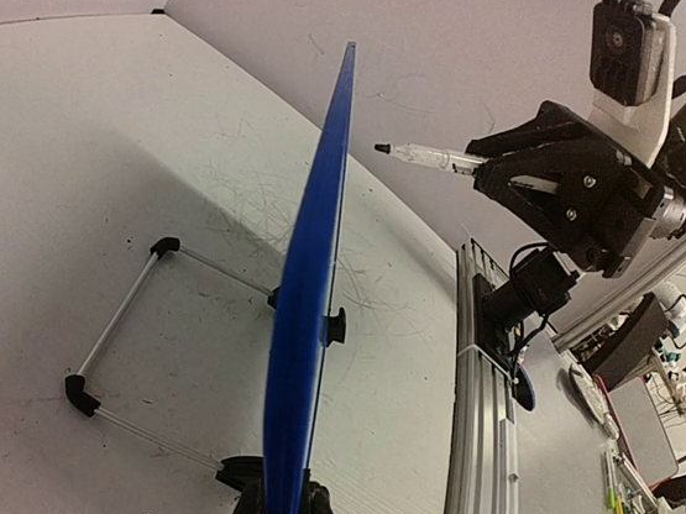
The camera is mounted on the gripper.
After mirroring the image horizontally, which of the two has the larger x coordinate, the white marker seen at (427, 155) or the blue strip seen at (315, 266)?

The blue strip

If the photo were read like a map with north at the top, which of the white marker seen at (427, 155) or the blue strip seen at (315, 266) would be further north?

The white marker

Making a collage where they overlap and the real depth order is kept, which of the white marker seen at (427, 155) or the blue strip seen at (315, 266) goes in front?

The blue strip

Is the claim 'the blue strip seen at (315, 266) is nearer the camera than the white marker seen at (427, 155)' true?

Yes

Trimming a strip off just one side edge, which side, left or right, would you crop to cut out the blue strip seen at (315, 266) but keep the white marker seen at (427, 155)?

Left

